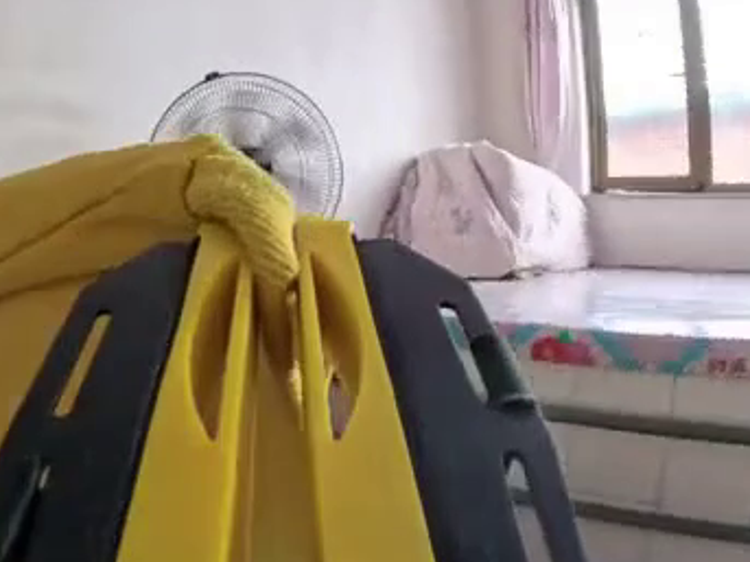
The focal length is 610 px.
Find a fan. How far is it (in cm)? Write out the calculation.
Position in the image: (270, 123)
Edge pixels: (185, 93), (342, 171)
Size in the image = sqrt((342 - 185)^2 + (171 - 93)^2) = 175 px
True size ≈ 60.2 cm
Depth = focal length * true size / size in the image = 610 * 60.2 / 175 = 209.8 cm
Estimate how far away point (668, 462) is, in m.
1.669
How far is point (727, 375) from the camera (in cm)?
156.2
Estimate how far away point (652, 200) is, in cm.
408.8
